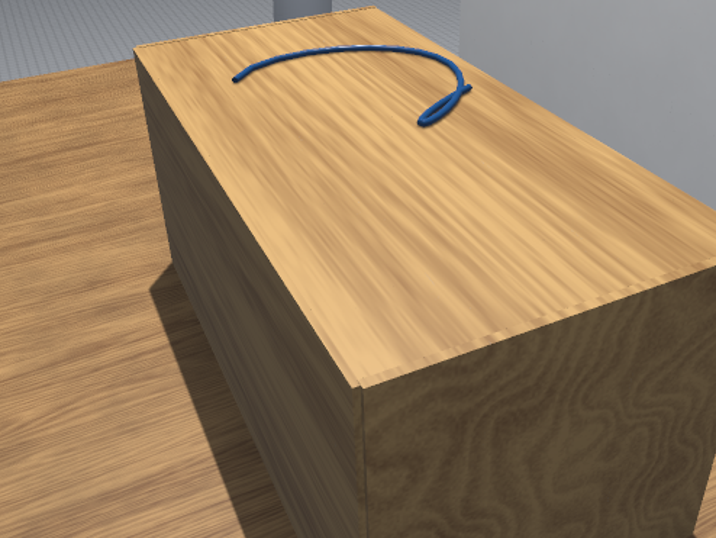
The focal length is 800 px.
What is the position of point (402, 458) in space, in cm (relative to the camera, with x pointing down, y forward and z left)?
(7.9, 34.2, -1.9)

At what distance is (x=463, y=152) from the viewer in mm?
468

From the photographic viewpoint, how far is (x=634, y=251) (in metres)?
0.379

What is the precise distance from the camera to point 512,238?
39.2 cm

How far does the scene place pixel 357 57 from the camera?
0.604 m

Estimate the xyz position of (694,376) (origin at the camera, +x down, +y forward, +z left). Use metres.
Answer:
(0.054, 0.409, -0.171)

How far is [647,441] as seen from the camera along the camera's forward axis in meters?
0.422

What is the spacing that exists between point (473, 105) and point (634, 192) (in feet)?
0.458

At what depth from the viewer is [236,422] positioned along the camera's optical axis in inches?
23.21

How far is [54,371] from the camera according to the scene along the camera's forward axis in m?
0.640

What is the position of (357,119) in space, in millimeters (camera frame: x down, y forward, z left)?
(-97, 511, 0)

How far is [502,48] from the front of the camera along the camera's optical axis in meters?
1.347

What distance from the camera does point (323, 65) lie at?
591 mm
